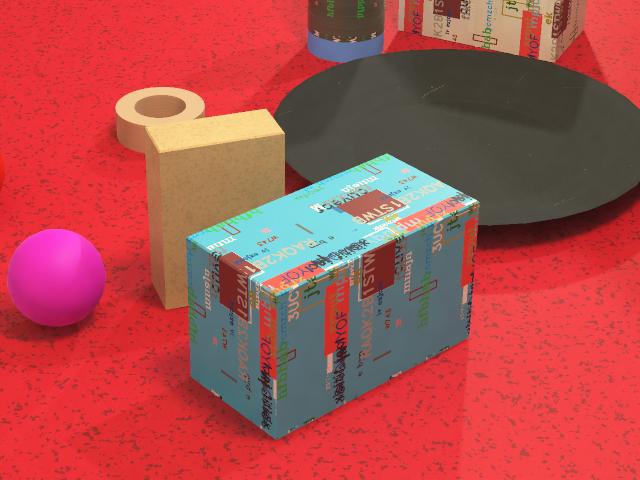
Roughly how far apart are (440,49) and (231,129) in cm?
30.2

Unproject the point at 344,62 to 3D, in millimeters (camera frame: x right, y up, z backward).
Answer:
(17, 121, -1068)

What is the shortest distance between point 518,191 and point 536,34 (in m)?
0.196

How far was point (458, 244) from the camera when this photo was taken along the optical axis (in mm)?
748

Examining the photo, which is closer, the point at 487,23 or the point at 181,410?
the point at 181,410

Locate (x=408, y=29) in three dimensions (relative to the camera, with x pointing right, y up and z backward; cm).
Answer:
(6.3, 15.0, -111.1)

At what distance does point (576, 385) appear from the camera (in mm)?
755

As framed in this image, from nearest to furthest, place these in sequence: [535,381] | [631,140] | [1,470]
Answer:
[1,470], [535,381], [631,140]

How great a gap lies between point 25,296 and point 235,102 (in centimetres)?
28.8

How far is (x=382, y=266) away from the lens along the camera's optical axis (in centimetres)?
71.5

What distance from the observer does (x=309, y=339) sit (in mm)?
701

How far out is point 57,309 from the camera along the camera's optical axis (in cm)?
76.6

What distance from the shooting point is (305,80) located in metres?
0.999

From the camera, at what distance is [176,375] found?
0.757 m

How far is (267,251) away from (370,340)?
6.9 cm

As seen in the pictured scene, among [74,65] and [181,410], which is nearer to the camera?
[181,410]

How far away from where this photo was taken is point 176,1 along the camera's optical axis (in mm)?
1156
